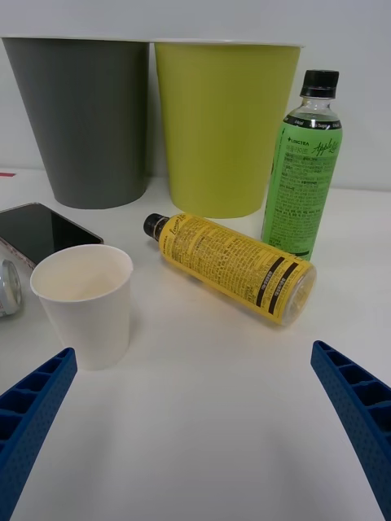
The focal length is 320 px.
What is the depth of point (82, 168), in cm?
46.6
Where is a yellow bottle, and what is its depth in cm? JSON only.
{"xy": [232, 265], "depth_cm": 29.6}
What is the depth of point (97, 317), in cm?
22.1
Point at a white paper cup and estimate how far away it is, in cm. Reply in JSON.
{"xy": [86, 313], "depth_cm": 21.5}
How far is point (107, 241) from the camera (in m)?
0.432
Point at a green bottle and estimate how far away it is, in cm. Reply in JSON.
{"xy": [300, 180], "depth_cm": 31.5}
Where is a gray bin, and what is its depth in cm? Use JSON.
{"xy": [86, 123], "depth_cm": 42.7}
